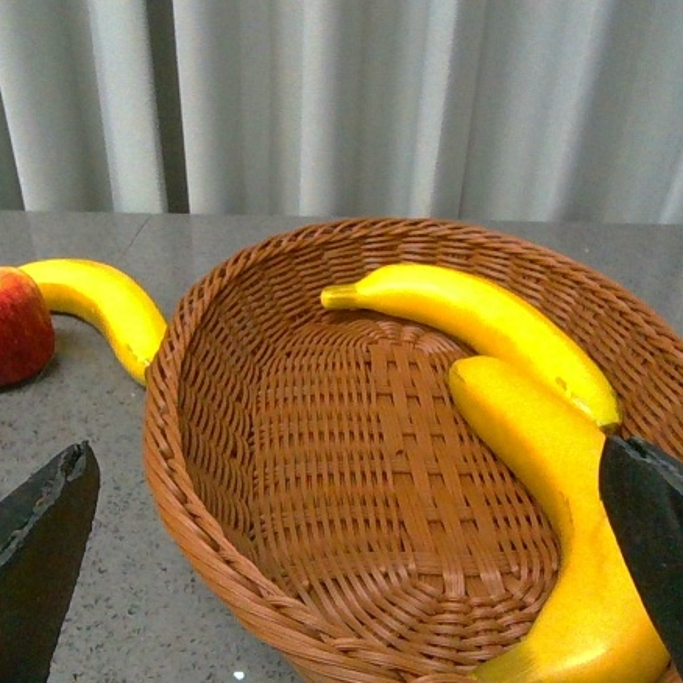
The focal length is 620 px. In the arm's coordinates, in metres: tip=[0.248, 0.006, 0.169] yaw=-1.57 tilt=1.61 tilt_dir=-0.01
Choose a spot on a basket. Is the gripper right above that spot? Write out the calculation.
Basket: at (326, 488)
Going straight down, the gripper lands: below the picture
Error right in the picture: about 0.011 m
Error up in the picture: about 0.143 m
Picture right, in the arm's axes = (cos(yaw), sin(yaw)) = (cos(-1.57), sin(-1.57)) = (0.001, -1.000)
Picture up, in the arm's axes = (-sin(yaw), cos(yaw)) = (1.000, 0.001)
Move = error right * picture right + error up * picture up = 0.011 * (0.001, -1.000) + 0.143 * (1.000, 0.001) = (0.143, -0.011) m
Goal = tip + move = (0.248, 0.006) + (0.143, -0.011) = (0.391, -0.005) m
Distance to move = sqrt(0.143^2 + (-0.011)^2) = 0.143 m
Lined up (within 0.02 m)? 0.143 >= 0.02, so no
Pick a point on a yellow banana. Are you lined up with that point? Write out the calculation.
Yellow banana: at (463, 304)
Going straight down, the gripper lands: below the picture
Error right in the picture: about 0.103 m
Error up in the picture: about 0.262 m
Picture right, in the arm's axes = (cos(yaw), sin(yaw)) = (cos(-1.57), sin(-1.57)) = (0.001, -1.000)
Picture up, in the arm's axes = (-sin(yaw), cos(yaw)) = (1.000, 0.001)
Move = error right * picture right + error up * picture up = 0.103 * (0.001, -1.000) + 0.262 * (1.000, 0.001) = (0.262, -0.103) m
Goal = tip + move = (0.248, 0.006) + (0.262, -0.103) = (0.510, -0.097) m
Distance to move = sqrt(0.262^2 + (-0.103)^2) = 0.282 m
Lined up (within 0.02 m)? 0.282 >= 0.02, so no
